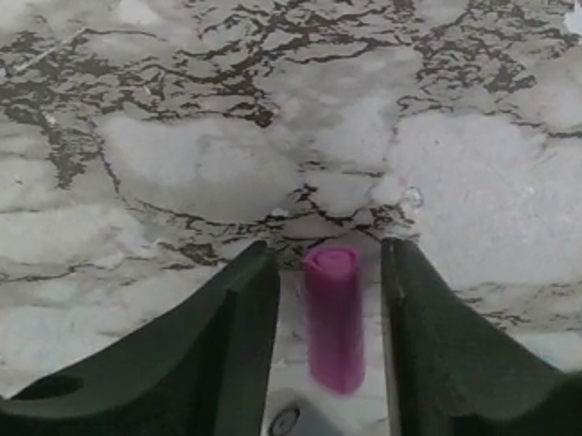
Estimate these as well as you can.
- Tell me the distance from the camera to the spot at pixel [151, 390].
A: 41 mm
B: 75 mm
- B
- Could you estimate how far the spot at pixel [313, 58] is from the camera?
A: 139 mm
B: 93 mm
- A
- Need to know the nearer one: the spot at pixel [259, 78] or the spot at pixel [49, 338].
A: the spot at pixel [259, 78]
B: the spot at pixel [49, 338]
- A
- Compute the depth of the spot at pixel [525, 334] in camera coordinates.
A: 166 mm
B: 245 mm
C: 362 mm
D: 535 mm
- A
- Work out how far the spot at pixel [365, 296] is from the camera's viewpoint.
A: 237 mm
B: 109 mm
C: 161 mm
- C
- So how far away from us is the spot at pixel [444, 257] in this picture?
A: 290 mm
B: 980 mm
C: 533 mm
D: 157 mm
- D
